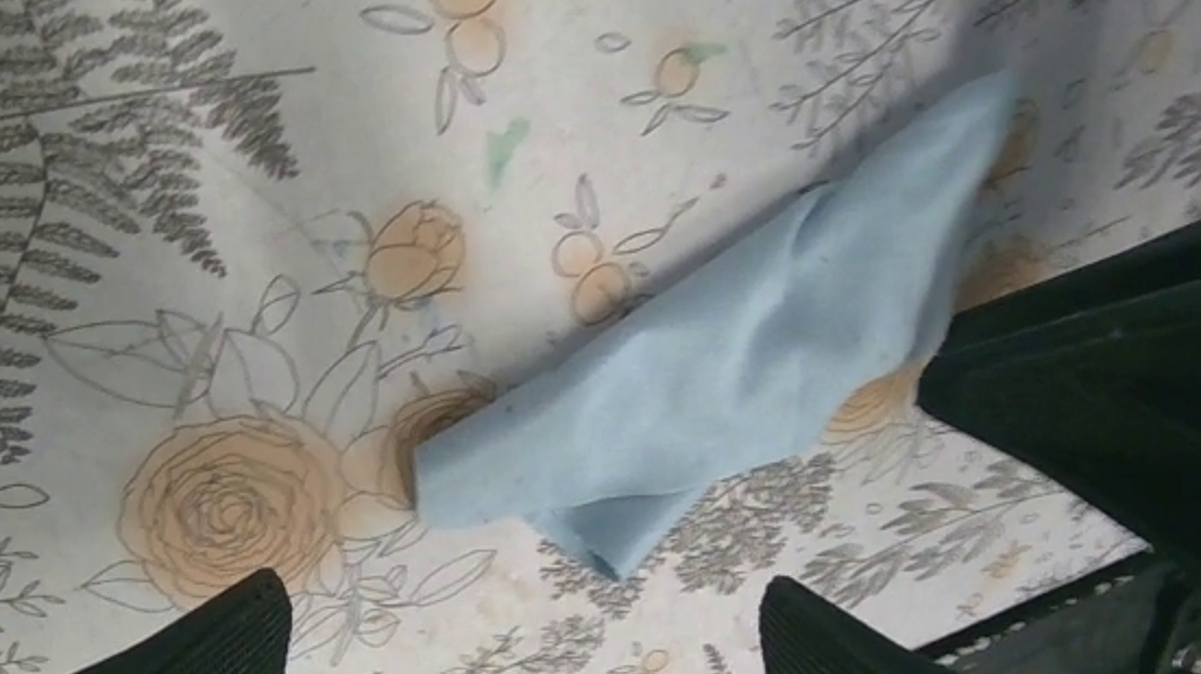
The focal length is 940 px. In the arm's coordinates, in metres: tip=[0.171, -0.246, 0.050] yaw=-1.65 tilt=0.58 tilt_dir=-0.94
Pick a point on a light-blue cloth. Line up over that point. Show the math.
Light-blue cloth: at (700, 393)
Going straight down, the gripper lands at: (436, 481)
Error right in the image ≈ 0.054 m
Error up in the image ≈ 0.011 m
Image right, in the arm's axes = (cos(yaw), sin(yaw)) = (cos(-1.65), sin(-1.65)) = (-0.079, -0.997)
Image up, in the arm's axes = (-sin(yaw), cos(yaw)) = (0.997, -0.079)
Move = error right × image right + error up × image up = 0.054 × (-0.079, -0.997) + 0.011 × (0.997, -0.079) = (0.007, -0.055) m
New position = tip + move = (0.171, -0.246) + (0.007, -0.055) = (0.178, -0.301) m
Length of the move = √(0.007² + (-0.055)²) = 0.055 m
Lined up already (within 0.02 m)? 0.055 ≥ 0.02, so no
